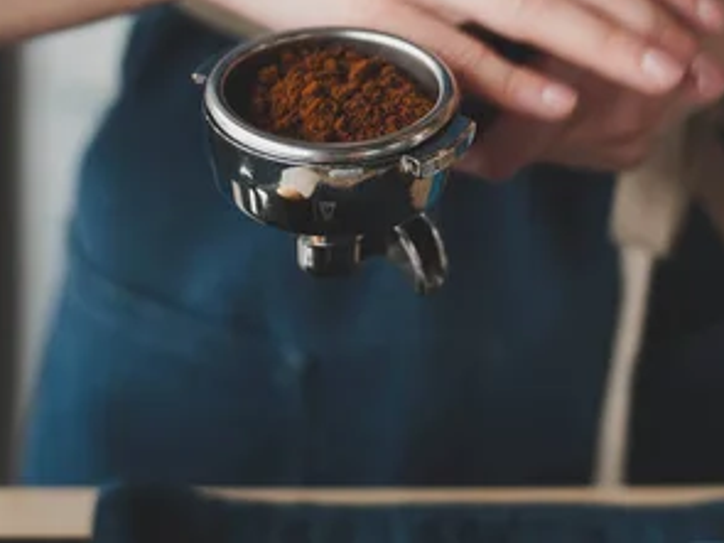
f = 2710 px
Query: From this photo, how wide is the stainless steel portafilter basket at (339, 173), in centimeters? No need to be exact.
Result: About 7 cm across.
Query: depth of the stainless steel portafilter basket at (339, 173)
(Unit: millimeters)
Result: It's 733 mm away.
